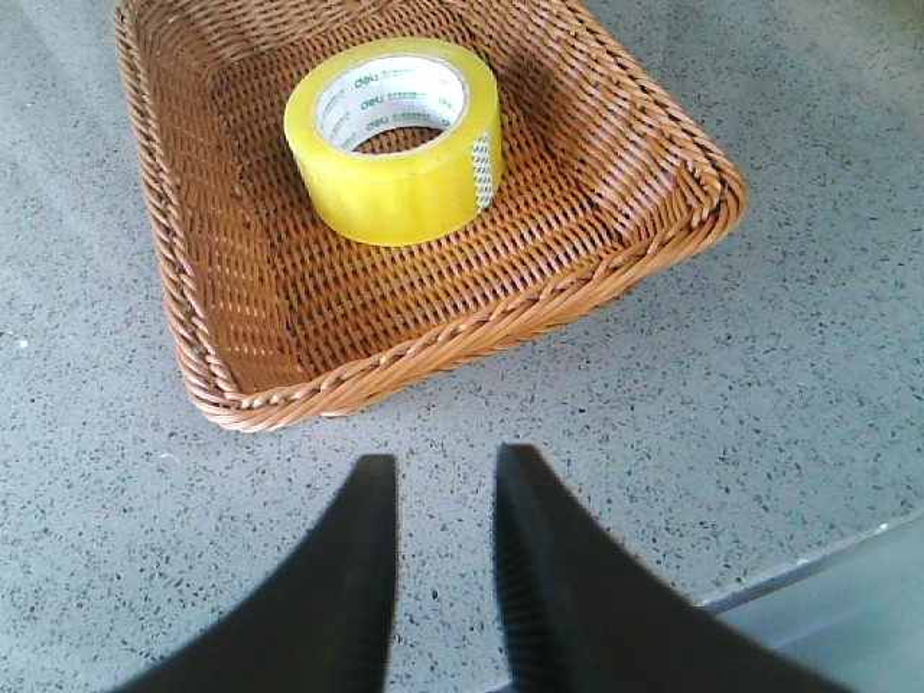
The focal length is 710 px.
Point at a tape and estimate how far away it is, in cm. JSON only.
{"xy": [402, 198], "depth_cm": 33.4}
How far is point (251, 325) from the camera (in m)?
0.318
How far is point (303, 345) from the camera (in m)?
0.333
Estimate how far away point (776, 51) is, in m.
0.421
